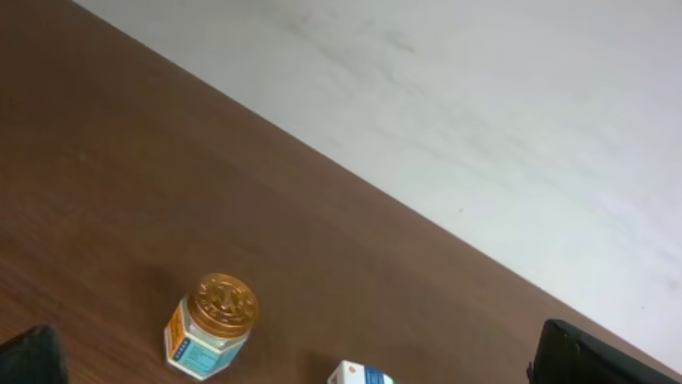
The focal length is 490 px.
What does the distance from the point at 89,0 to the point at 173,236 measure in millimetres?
414

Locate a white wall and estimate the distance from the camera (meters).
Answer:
(453, 56), 0.564 meters

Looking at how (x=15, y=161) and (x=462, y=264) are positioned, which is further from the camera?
(x=462, y=264)

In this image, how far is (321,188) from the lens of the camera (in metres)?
0.552

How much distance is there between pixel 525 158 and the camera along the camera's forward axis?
605 mm

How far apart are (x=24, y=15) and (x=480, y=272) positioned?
60.2 cm

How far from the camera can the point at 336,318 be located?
38.4cm

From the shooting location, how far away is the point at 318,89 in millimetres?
599

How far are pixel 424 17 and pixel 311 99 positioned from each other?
16.5 centimetres

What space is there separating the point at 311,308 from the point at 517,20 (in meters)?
0.387

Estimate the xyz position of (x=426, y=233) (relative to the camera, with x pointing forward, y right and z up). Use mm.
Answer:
(599, 102, -49)

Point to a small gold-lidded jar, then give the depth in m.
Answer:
(212,326), 0.269 m

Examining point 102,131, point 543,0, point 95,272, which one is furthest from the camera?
point 543,0

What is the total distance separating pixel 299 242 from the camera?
17.43 inches

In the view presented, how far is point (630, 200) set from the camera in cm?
61.2

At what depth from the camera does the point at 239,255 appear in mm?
383

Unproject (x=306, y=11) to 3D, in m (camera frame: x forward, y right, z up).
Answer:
(0.561, -0.041, 0.212)

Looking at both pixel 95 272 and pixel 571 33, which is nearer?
pixel 95 272

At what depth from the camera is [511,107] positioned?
58.1cm
